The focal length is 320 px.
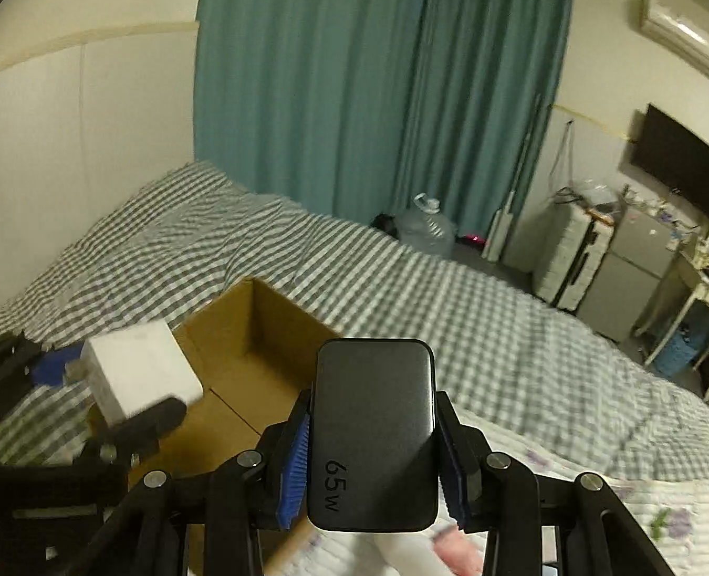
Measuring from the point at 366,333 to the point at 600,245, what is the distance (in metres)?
1.60

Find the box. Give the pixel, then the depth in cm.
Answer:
(248, 350), 36.4 cm

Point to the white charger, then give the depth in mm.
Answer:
(138, 371), 121 mm

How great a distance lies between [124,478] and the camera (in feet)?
0.27

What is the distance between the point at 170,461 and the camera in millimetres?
263

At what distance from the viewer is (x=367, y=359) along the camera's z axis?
0.11 meters

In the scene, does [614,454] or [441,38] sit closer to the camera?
[614,454]

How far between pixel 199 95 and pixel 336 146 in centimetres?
79.3

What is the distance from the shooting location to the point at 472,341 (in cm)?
41.4

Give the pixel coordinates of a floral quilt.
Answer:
[677, 525]

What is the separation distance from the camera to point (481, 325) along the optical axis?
0.44m

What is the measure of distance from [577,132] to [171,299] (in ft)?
7.03

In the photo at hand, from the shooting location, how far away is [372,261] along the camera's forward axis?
1.769 feet

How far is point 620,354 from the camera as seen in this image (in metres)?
0.43

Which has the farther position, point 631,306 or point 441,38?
point 441,38

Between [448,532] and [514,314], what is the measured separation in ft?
1.11

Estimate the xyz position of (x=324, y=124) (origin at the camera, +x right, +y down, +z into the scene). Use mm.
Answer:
(-143, -739, 1325)

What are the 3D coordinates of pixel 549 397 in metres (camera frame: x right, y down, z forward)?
(0.249, 0.137, 0.344)

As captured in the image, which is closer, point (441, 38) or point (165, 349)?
point (165, 349)

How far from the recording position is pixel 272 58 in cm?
93.9
